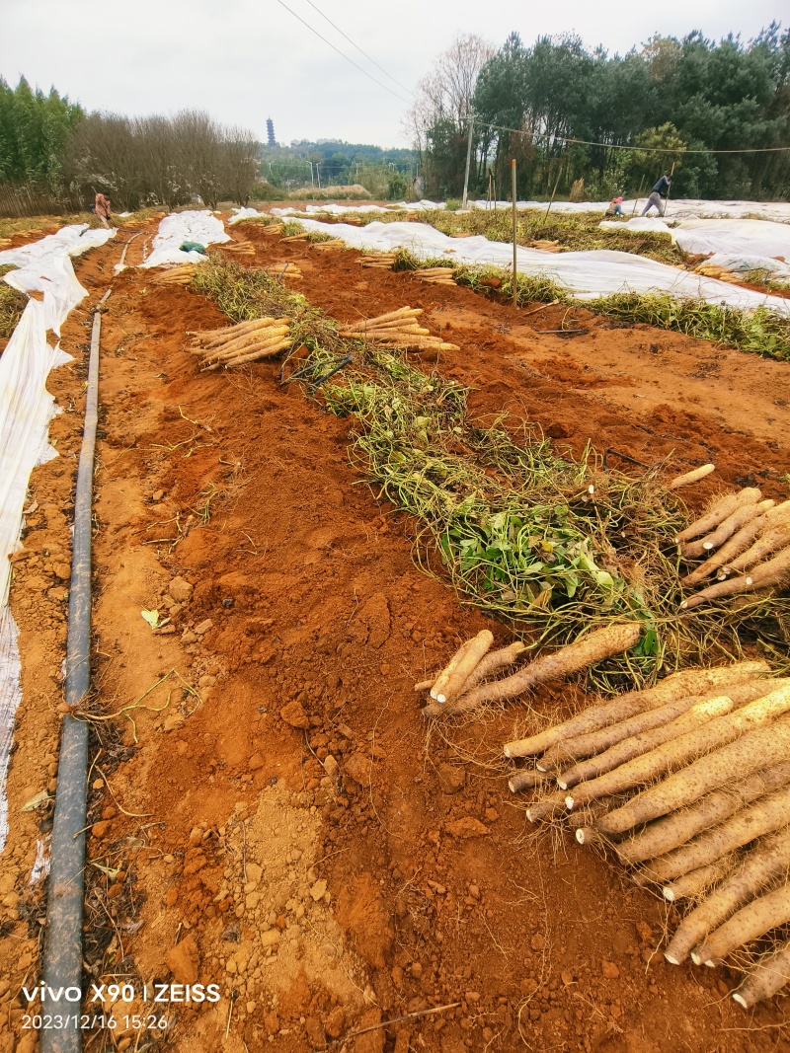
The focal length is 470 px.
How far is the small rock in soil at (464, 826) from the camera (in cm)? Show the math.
Opposite edges: (445, 831), (485, 825)
Real size ≈ 15.7 cm
Apparent size = sqrt((485 - 445)^2 + (831 - 825)^2) = 40 px
Distance = focal length * real size / apparent size = 470 * 15.7 / 40 = 184.5 cm
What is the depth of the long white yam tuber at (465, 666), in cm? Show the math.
Opposite edges: (486, 630), (436, 701)
Real size ≈ 40.6 cm
Apparent size = sqrt((486 - 436)^2 + (701 - 630)^2) = 87 px
Distance = focal length * real size / apparent size = 470 * 40.6 / 87 = 219.3 cm
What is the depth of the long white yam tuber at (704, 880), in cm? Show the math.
Opposite edges: (663, 896), (737, 861)
Real size ≈ 26.8 cm
Apparent size = sqrt((737 - 663)^2 + (896 - 861)^2) = 82 px
Distance = focal length * real size / apparent size = 470 * 26.8 / 82 = 153.6 cm
